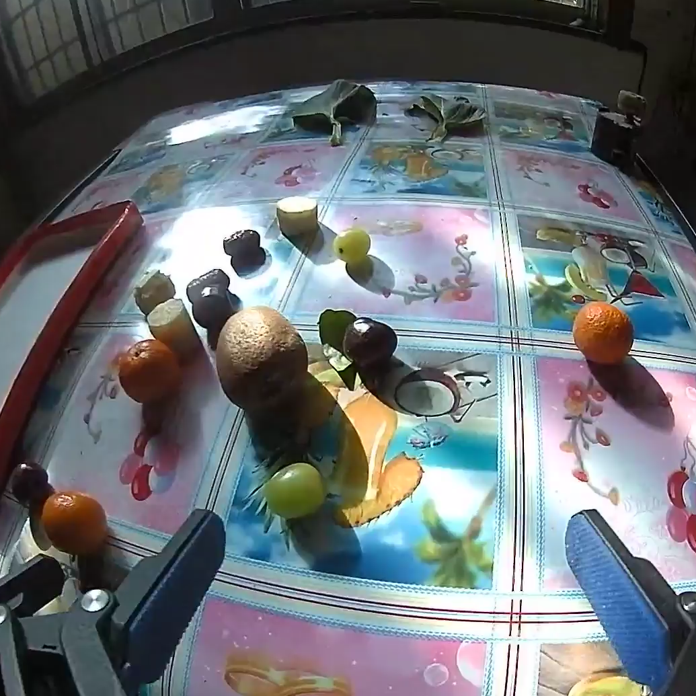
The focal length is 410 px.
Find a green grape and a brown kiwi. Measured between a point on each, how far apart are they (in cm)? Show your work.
Green grape: pixel (295, 490), depth ≈ 16.5 cm
Brown kiwi: pixel (261, 357), depth ≈ 18.2 cm
Difference in the image plane ≈ 6.0 cm
Depth difference = 18.2 - 16.5 = 1.7 cm
Straight-line distance = sqrt(difference in the image plane^2 + depth difference^2) = sqrt(6.0^2 + 1.7^2) = 6.2 cm
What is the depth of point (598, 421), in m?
0.198
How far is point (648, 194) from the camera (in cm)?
33.6
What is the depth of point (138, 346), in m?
0.202
